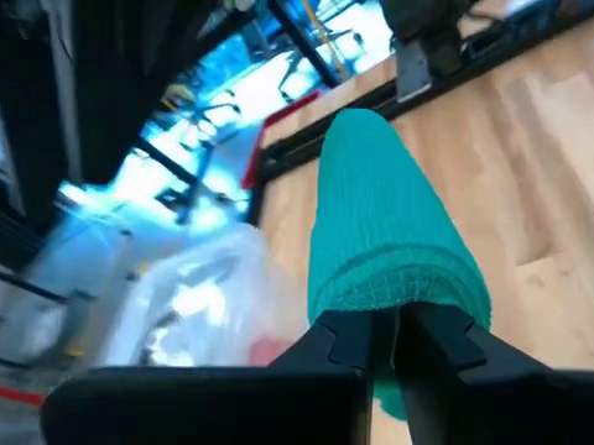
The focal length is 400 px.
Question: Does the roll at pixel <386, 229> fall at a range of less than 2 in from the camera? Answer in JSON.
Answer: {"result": false}

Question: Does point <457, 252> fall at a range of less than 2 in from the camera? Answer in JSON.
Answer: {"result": false}

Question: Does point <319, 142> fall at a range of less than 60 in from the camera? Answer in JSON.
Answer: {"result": true}

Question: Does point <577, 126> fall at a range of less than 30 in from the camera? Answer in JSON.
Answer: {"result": true}

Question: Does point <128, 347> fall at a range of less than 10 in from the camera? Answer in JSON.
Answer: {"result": false}

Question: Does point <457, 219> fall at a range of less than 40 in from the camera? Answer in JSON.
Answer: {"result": true}

